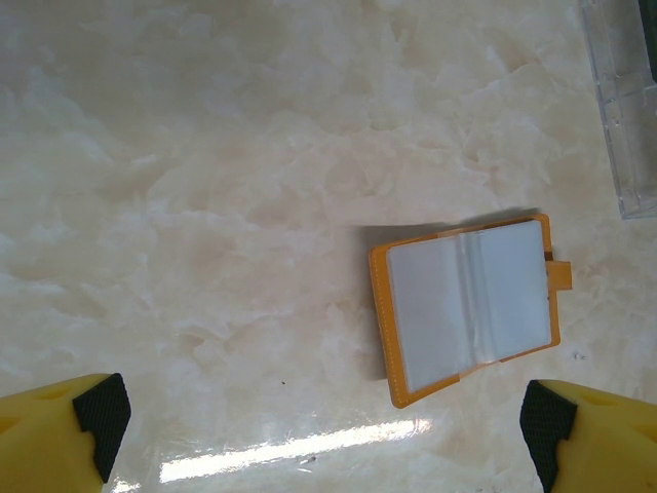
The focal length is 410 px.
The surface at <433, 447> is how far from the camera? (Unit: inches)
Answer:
It's 11.3 inches away.
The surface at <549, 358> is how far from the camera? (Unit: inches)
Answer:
It's 12.5 inches away.
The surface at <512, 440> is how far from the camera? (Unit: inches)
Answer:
It's 12.1 inches away.
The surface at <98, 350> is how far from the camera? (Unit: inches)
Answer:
It's 8.8 inches away.
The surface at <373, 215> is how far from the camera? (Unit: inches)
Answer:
It's 10.7 inches away.
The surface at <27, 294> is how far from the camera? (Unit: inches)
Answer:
It's 8.4 inches away.
